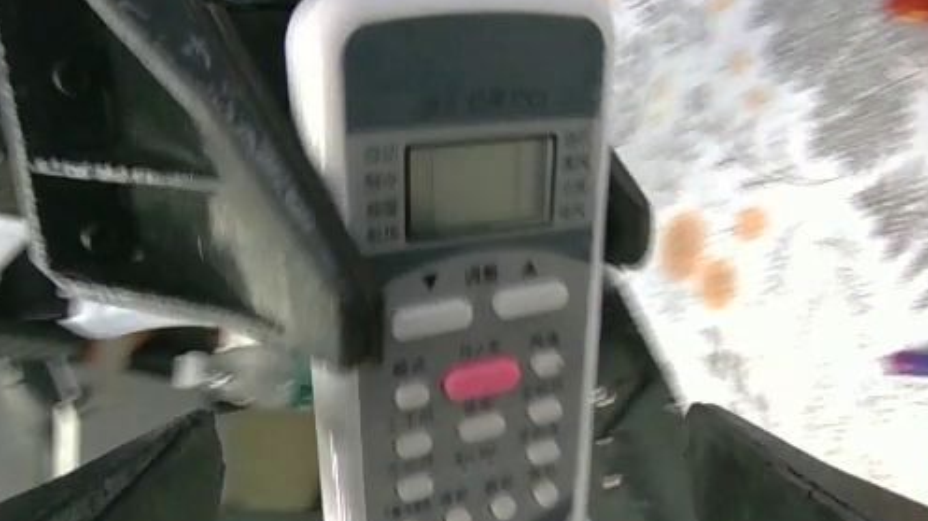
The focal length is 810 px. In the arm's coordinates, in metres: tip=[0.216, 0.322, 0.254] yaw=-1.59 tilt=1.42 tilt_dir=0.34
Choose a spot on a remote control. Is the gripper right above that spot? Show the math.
Remote control: pixel (460, 329)
Spot straight below the gripper: (467, 419)
Gap right in the picture ≈ 0.015 m
Gap up in the picture ≈ 0.012 m
Picture right, in the arm's axes = (cos(yaw), sin(yaw)) = (cos(-1.59), sin(-1.59)) = (-0.019, -1.000)
Picture up, in the arm's axes = (-sin(yaw), cos(yaw)) = (1.000, -0.019)
Move = gap right × picture right + gap up × picture up = 0.015 × (-0.019, -1.000) + 0.012 × (1.000, -0.019) = (0.012, -0.015) m
Target = tip + move = (0.216, 0.322) + (0.012, -0.015) = (0.228, 0.307) m
Distance to move = √(0.012² + (-0.015)²) = 0.019 m
Lined up (within 0.02 m)? 0.019 < 0.02, so yes
